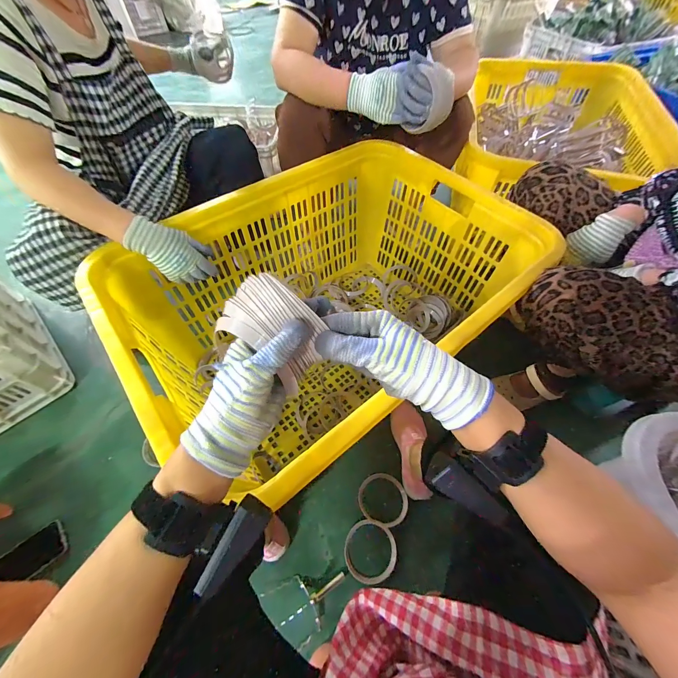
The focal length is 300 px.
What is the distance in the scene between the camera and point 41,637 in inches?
7.14

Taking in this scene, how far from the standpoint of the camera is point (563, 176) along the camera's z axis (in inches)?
26.04

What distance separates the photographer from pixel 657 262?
1.963 feet

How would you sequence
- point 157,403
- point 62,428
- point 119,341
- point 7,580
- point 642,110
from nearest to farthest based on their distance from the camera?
1. point 157,403
2. point 119,341
3. point 7,580
4. point 62,428
5. point 642,110

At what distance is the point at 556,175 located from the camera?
0.666 meters

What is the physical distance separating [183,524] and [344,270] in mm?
981

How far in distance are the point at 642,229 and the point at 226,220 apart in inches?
36.44

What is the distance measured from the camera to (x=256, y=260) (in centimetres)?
82.8

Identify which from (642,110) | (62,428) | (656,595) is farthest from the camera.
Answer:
(642,110)

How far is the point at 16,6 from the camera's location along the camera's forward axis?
50.9 cm

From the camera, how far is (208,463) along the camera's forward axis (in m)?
0.227

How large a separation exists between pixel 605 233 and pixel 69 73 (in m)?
1.155

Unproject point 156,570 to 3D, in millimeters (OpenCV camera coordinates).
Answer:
(-133, 168, 215)

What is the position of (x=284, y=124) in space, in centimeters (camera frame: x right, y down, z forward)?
(-14.8, -57.8, 79.7)

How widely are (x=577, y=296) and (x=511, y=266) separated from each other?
266 millimetres

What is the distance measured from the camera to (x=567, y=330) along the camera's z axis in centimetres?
51.4

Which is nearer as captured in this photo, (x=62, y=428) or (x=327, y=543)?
(x=327, y=543)

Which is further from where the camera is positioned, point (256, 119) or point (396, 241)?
point (256, 119)

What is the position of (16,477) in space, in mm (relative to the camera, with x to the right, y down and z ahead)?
(-798, 342, 733)

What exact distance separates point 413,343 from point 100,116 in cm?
84.0

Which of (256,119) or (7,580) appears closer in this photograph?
(7,580)

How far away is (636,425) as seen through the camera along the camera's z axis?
41.4cm

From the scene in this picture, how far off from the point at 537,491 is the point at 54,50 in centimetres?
102.8
